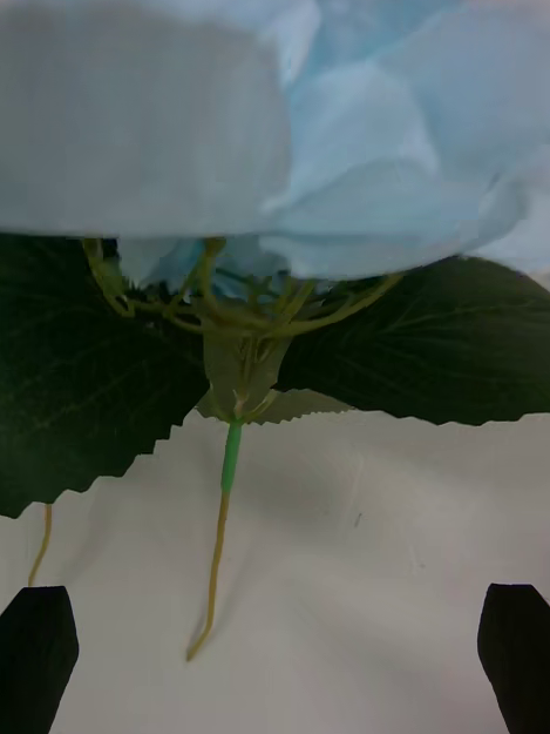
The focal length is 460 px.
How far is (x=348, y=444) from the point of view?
193 millimetres

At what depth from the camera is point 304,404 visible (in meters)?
0.20

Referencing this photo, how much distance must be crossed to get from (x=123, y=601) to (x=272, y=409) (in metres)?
0.15

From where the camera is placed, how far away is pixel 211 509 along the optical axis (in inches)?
8.65

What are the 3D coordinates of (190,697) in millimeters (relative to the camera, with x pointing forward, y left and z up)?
(249, 47, -182)

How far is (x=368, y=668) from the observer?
0.21 metres

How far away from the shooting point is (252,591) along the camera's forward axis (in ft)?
0.73

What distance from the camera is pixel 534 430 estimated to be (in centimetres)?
17.0

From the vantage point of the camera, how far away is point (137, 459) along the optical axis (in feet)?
0.74

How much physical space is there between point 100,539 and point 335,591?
12.8cm

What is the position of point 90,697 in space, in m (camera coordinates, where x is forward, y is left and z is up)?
(0.274, 0.112, -0.201)

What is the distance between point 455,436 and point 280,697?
0.537 feet

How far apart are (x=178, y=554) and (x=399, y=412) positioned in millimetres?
134

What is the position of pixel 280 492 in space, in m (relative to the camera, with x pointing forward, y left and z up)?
(0.207, -0.003, -0.056)

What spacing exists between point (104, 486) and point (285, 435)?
0.345ft

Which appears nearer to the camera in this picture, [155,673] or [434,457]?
[434,457]

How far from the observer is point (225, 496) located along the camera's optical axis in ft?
0.71

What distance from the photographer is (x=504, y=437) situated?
174 millimetres

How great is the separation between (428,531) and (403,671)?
7.2 centimetres

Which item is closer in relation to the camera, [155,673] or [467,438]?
[467,438]
